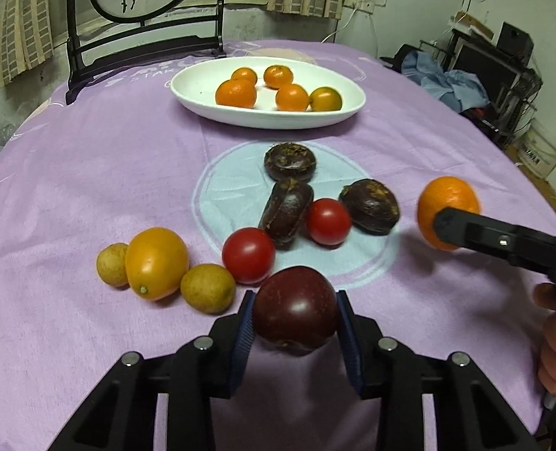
Which object, the dark plum located at (x=294, y=309) or the worktop located at (x=90, y=177), has more distance to the camera?
The worktop sits farther back.
the depth at the point at (x=163, y=366)?
The point at (x=163, y=366) sits about 2.7 in away.
What depth does the camera see the point at (x=256, y=362) at?
Depth: 4.4 in.
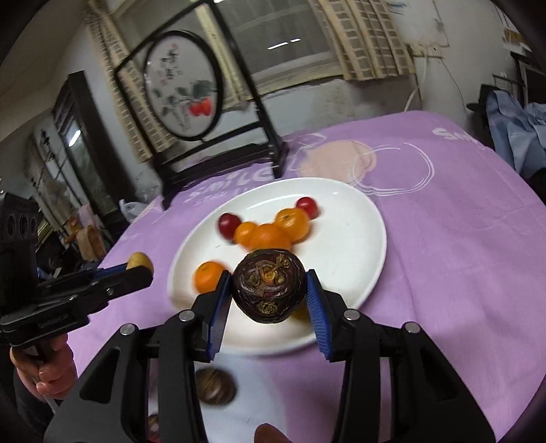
Which object, the point at (x=335, y=272) or the brown round fruit located at (x=215, y=387), has more distance to the camera?
The point at (x=335, y=272) sits farther back.
the depth at the point at (x=368, y=70)?
The point at (x=368, y=70) sits about 22.9 in away.
What depth does the camera see the point at (x=119, y=85) at?
Depth: 14.9 in.
